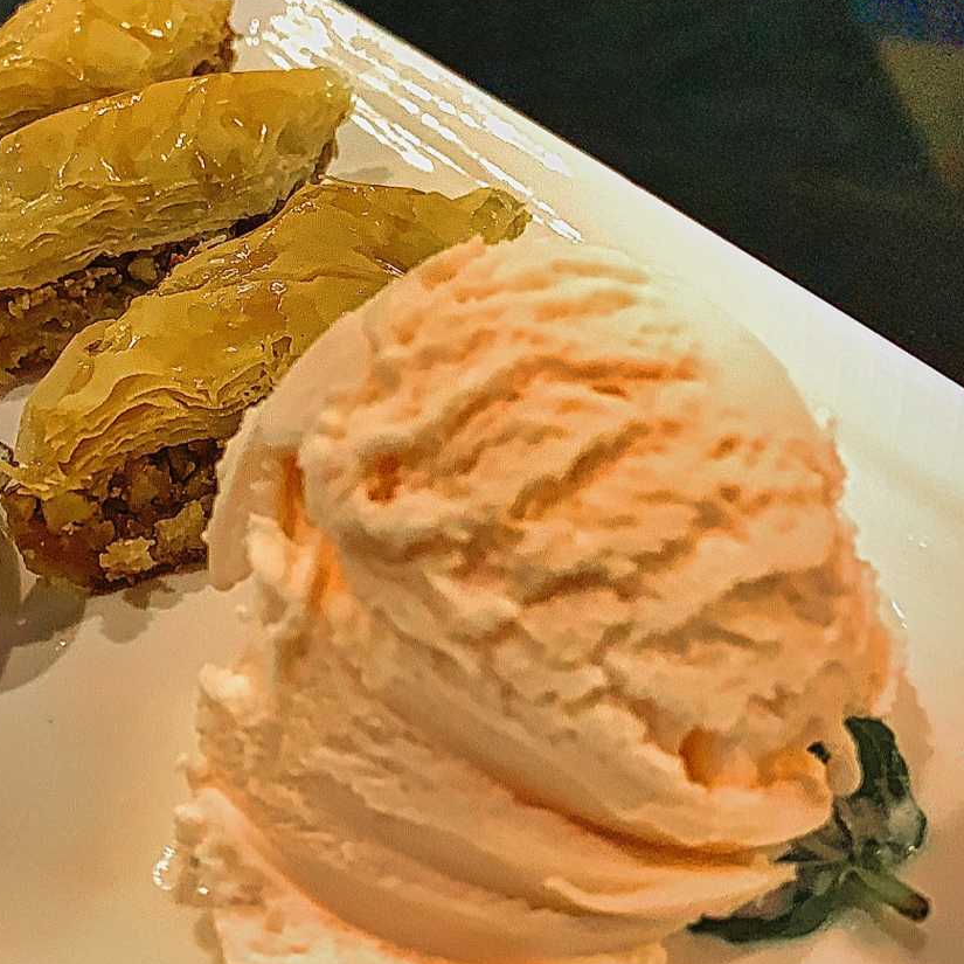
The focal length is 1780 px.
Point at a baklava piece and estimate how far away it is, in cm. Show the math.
Location: (206, 373)
Opposite edges: (21, 543), (493, 189)
Span in the image = √((493 - 21)² + (543 - 189)²) = 590 px
True span ≈ 7.9 cm
Depth = focal length × true span / span in the image = 1780 × 7.9 / 590 = 23.8 cm
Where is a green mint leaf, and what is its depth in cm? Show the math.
Location: (843, 852)
Opposite edges: (756, 942), (908, 771)
Span in the image = √((908 - 756)² + (942 - 771)²) = 229 px
True span ≈ 2.4 cm
Depth = focal length × true span / span in the image = 1780 × 2.4 / 229 = 18.7 cm
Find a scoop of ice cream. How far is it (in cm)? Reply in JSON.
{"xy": [531, 621], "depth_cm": 17.3}
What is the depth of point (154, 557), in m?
0.232
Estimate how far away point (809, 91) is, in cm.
33.0
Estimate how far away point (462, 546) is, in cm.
17.5
